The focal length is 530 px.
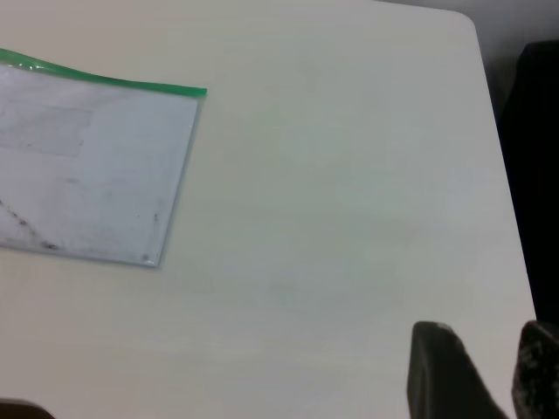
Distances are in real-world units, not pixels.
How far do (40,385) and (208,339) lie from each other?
140 millimetres

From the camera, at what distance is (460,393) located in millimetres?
94

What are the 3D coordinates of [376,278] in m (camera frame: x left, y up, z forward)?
(-0.099, -0.063, 0.521)

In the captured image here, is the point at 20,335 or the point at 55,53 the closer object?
the point at 20,335

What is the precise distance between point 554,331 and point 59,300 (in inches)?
17.44

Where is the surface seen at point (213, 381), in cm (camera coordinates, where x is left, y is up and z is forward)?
(5.2, -14.2, 45.3)

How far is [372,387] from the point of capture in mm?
464

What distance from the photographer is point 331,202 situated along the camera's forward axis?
563mm

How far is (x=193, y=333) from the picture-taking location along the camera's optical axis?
1.552 ft

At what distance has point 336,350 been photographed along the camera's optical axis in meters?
0.478

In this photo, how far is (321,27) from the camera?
712 millimetres

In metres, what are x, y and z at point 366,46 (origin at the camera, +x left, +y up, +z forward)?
(-0.120, 0.220, 0.701)

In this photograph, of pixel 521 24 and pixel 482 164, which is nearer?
pixel 482 164

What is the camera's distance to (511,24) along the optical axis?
0.816 meters

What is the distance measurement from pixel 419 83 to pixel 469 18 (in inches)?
8.56

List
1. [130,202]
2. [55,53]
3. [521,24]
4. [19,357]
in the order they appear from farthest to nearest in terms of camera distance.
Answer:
[521,24]
[55,53]
[130,202]
[19,357]

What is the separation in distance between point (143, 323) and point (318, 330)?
157 millimetres

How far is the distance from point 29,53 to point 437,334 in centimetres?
64.6

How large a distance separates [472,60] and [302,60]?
0.745 feet

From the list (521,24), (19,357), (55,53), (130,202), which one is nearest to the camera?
(19,357)

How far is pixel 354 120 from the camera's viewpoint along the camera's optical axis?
0.628 m

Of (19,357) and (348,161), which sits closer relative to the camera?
(19,357)

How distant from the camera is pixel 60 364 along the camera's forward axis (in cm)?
44.8
